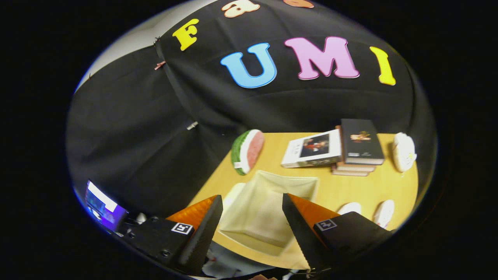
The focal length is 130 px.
width (the watermelon-slice toy seen at (247,151)) - 13.8 cm
less depth (the white-covered book seen at (313,149) vs the cream fabric storage box seen at (290,179)) - The cream fabric storage box
the watermelon-slice toy seen at (247,151) depth estimate - 58.9 cm
